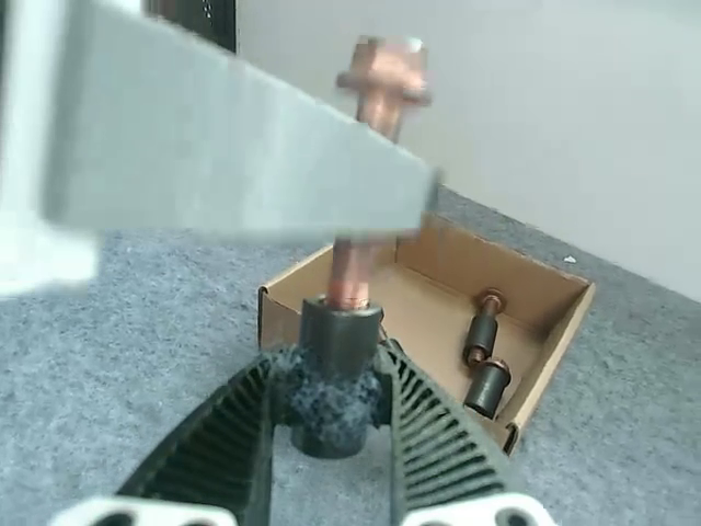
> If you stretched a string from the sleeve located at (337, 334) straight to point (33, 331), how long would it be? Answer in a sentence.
The distance is about 271 millimetres.
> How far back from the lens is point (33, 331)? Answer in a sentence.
I'd estimate 294 millimetres.
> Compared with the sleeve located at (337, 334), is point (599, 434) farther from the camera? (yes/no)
yes
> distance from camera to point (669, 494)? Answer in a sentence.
It's 255 millimetres away.
